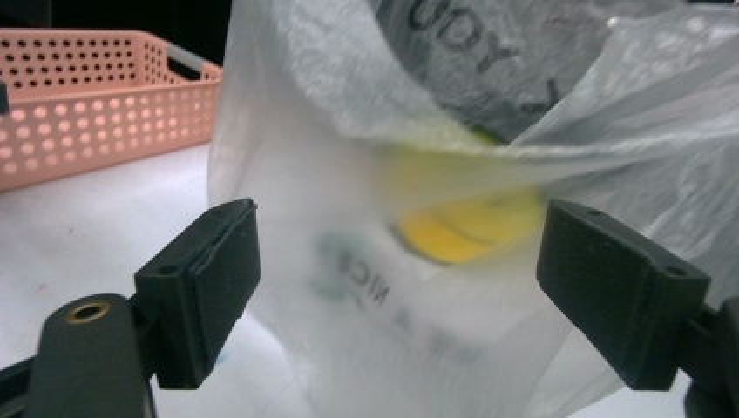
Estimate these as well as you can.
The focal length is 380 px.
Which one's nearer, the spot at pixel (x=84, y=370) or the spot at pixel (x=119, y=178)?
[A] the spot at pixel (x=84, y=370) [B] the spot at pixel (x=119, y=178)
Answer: [A]
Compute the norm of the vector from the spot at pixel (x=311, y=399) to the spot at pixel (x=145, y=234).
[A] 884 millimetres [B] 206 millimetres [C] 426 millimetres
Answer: [B]
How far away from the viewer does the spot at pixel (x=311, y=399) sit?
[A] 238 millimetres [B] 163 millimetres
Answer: [A]
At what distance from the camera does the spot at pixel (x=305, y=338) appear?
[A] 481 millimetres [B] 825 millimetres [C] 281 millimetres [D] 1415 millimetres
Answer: [C]
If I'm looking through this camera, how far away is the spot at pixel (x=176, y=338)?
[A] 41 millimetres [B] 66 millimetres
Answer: [B]
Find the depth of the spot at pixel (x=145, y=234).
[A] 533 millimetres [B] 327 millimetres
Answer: [B]
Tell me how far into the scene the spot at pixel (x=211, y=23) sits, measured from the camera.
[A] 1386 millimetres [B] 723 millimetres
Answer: [A]
